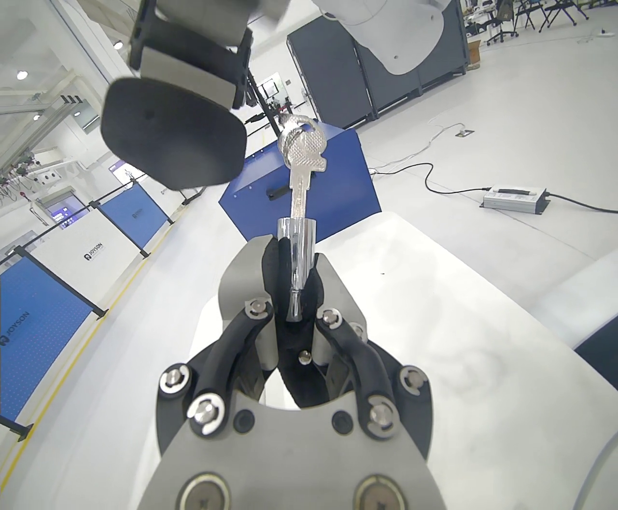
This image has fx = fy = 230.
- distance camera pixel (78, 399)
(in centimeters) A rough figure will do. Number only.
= 170
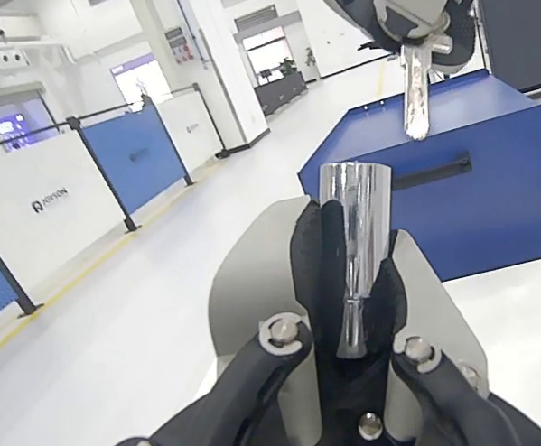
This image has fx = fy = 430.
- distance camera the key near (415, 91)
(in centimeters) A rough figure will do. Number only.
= 14
